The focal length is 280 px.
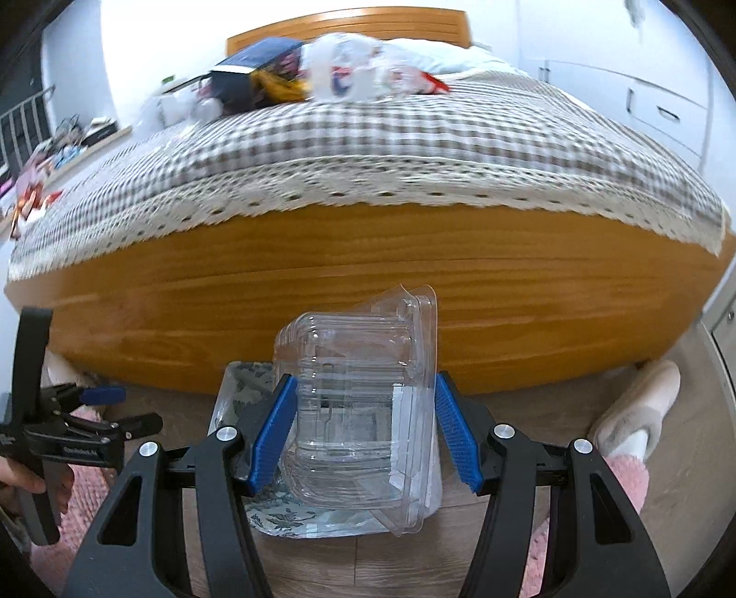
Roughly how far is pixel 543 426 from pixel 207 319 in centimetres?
56.9

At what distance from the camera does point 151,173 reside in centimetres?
18.4

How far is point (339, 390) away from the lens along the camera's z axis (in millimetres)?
135

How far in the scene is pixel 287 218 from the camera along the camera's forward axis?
0.676 ft

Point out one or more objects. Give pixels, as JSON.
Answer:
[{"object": "clear plastic clamshell container", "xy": [357, 409]}]

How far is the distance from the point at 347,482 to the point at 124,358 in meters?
0.56

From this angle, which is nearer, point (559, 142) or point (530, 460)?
point (530, 460)

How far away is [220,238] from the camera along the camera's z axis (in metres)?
0.22

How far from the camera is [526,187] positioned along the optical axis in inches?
6.87

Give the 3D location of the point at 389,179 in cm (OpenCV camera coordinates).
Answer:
(1.6, -8.7, 18.2)

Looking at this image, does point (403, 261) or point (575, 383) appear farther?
point (575, 383)

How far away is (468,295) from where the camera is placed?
0.27 m

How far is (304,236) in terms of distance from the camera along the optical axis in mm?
220

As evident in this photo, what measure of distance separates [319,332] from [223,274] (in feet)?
0.53

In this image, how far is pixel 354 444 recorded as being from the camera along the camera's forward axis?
0.13 m

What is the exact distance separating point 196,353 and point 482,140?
0.43 metres

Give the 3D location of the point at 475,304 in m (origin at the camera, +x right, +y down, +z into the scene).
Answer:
(0.113, -0.001, 0.276)

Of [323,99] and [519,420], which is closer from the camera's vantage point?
[323,99]
